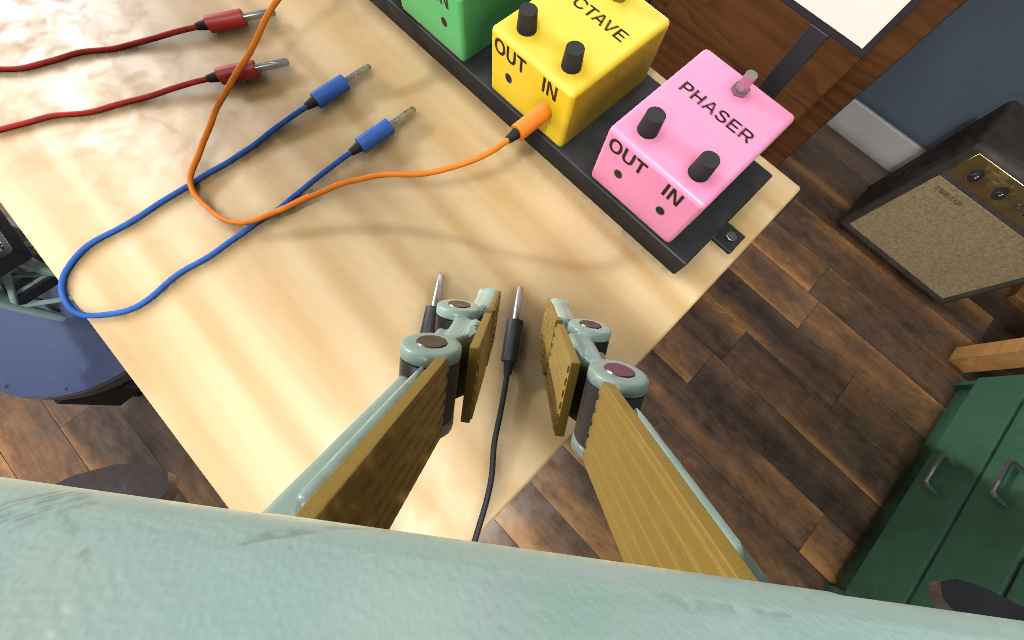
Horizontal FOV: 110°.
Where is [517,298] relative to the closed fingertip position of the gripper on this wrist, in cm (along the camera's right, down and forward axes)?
(0.0, -2.4, 9.6)

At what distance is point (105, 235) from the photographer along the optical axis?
0.296 metres

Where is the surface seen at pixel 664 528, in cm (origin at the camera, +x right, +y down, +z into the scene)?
(3.2, 4.4, 7.7)

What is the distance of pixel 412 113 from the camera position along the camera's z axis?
340mm

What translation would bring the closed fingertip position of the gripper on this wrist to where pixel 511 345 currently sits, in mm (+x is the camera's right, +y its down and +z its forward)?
(-5, 13, 82)

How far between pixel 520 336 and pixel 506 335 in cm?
1.1

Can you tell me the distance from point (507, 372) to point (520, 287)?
70mm

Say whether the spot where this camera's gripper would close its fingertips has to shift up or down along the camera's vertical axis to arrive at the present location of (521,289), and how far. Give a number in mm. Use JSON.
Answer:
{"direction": "up", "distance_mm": 32}

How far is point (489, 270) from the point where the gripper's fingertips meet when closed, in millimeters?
124

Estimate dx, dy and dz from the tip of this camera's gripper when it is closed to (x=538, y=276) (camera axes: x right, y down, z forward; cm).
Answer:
(1.8, -4.4, 11.3)

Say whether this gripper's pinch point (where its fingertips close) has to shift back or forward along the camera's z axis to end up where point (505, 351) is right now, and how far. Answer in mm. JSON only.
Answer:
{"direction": "forward", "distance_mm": 82}

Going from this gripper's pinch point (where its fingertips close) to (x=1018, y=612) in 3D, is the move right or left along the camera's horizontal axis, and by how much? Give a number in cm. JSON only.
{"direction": "right", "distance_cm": 4.7}

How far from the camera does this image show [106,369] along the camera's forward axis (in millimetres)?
780

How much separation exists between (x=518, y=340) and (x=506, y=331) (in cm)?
1.2

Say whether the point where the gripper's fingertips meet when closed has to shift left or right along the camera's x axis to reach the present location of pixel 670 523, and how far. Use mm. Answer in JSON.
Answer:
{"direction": "right", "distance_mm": 29}

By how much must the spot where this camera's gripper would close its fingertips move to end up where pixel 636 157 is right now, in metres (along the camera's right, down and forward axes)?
(0.086, -0.125, 0.063)

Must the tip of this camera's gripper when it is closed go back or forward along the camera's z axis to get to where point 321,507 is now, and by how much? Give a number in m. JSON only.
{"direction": "back", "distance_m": 0.142}

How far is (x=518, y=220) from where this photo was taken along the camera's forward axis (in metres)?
0.326

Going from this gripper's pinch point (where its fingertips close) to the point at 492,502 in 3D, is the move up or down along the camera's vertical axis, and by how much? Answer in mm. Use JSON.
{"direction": "down", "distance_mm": 126}

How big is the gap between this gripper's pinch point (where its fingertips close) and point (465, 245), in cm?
14.4
